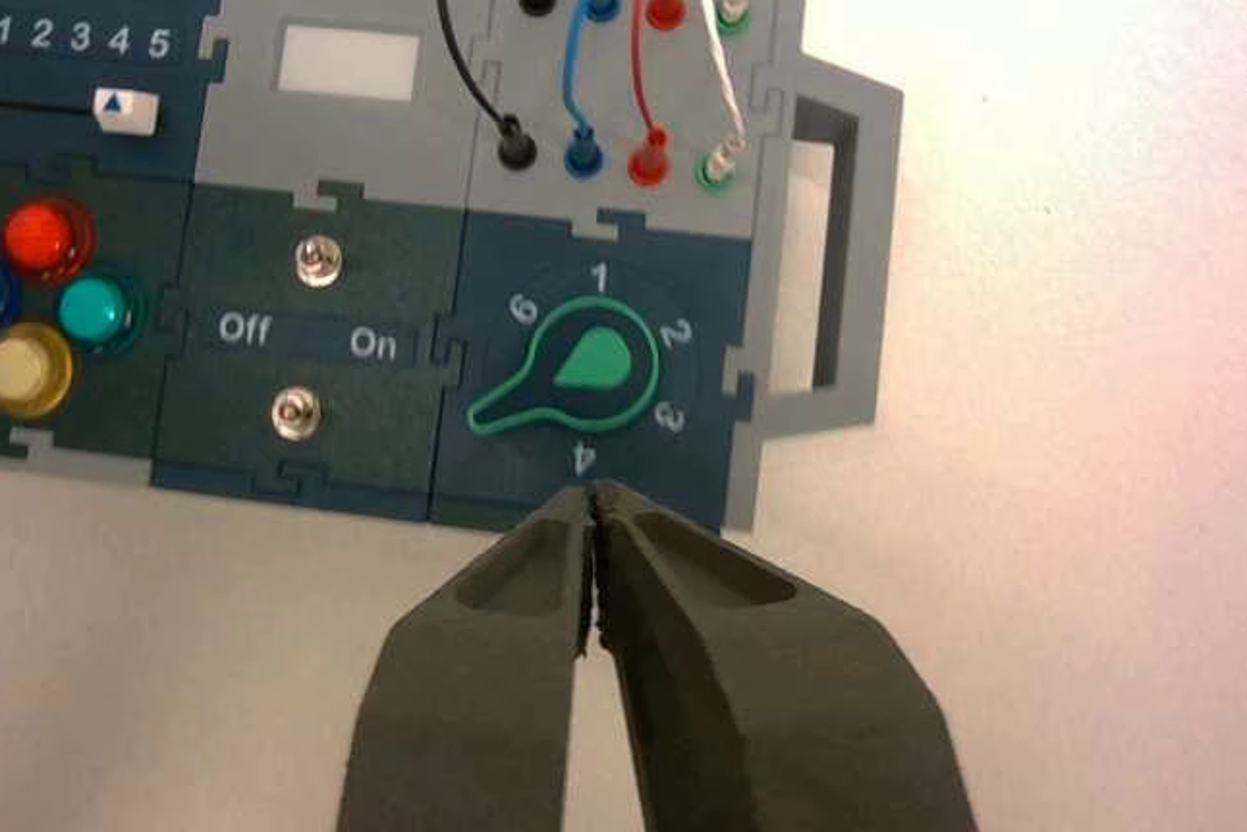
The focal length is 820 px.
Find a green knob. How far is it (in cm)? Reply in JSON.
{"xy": [581, 371], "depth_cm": 25.6}
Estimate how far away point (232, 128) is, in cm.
29.0
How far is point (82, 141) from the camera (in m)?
0.293
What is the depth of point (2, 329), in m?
0.289
